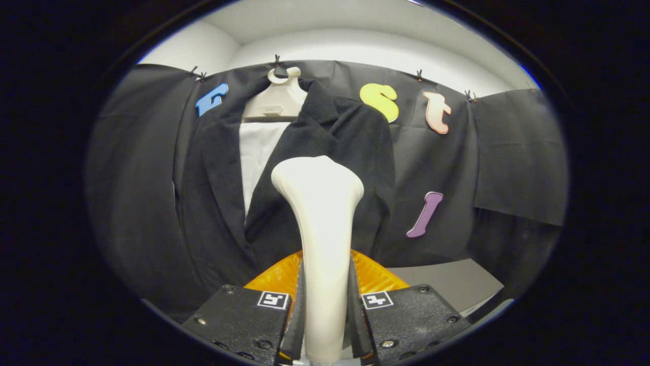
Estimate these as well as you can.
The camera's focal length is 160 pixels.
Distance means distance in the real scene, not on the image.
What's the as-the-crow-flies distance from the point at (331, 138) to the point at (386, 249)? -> Approx. 29in
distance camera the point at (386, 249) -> Approx. 29in
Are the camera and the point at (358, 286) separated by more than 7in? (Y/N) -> N
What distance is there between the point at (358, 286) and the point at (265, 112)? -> Approx. 12in
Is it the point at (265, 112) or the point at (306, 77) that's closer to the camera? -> The point at (265, 112)
